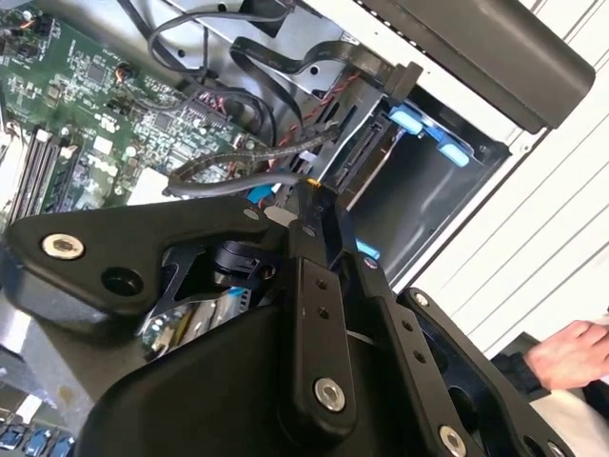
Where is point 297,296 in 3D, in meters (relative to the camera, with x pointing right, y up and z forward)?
(-0.001, -0.016, 0.087)

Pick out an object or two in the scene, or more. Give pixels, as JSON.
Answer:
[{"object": "black wire plug", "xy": [402, 82]}]

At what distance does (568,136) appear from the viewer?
0.338 meters

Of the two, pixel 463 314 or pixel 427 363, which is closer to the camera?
pixel 427 363

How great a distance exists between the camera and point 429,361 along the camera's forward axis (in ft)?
0.281

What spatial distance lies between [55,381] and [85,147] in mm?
311

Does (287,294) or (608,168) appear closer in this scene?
(287,294)

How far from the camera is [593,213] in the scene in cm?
37.4

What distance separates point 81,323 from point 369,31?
0.147 metres

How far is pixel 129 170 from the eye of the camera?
13.04 inches

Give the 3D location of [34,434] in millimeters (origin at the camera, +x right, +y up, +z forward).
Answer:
(-230, -178, 320)

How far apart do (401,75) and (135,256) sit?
109mm

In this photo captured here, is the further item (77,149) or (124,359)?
(77,149)

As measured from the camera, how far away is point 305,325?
7.9 centimetres

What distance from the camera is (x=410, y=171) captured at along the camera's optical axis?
0.268 m

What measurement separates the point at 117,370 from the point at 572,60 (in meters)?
0.206

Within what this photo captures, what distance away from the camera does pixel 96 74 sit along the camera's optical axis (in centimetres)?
29.7

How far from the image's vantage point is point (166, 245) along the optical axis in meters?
0.084
